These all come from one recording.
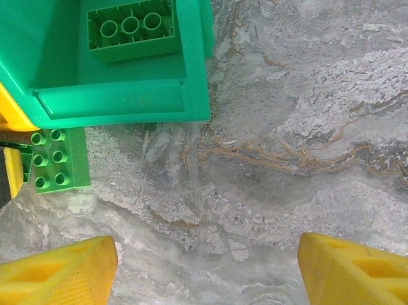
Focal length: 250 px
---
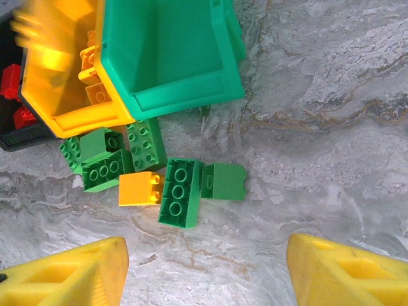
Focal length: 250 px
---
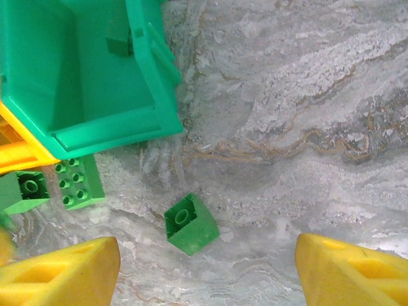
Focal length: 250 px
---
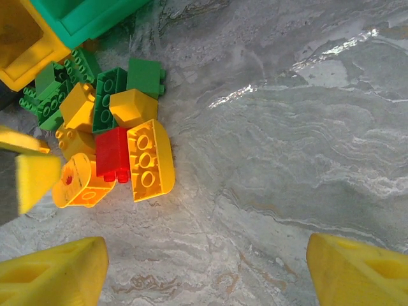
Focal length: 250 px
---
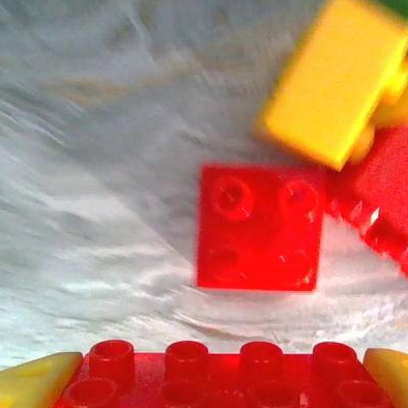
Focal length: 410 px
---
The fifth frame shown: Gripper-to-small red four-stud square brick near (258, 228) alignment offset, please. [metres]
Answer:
0.008 m to the right, then 0.029 m up
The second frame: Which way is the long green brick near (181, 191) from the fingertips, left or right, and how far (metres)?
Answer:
0.023 m to the left
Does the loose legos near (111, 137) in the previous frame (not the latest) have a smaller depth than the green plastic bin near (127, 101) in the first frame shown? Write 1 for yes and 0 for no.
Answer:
0
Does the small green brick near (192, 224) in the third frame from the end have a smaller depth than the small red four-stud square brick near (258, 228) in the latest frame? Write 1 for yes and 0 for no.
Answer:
0
